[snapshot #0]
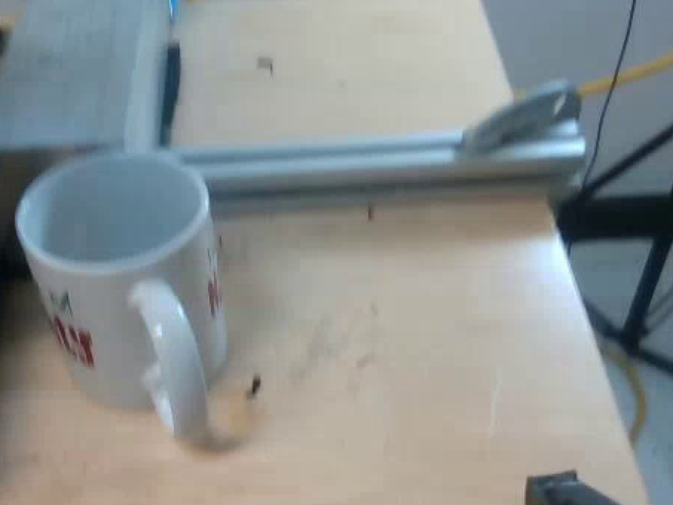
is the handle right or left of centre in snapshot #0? Left.
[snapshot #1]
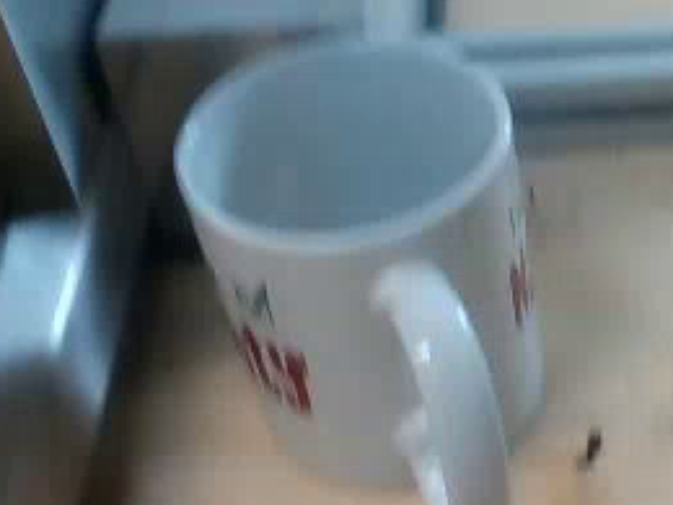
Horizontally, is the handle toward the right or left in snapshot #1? Right.
